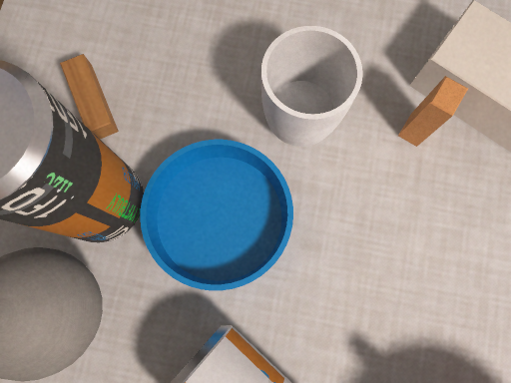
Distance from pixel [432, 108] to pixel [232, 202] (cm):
12.5 cm
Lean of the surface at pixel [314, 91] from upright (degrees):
89 deg
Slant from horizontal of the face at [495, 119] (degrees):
90 deg
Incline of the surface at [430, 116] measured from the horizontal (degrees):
90 deg
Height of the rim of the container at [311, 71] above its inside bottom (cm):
5.3 cm
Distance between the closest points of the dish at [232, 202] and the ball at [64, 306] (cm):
3.2 cm
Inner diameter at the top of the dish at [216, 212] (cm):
8.0 cm
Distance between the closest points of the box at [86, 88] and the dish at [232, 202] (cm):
4.4 cm
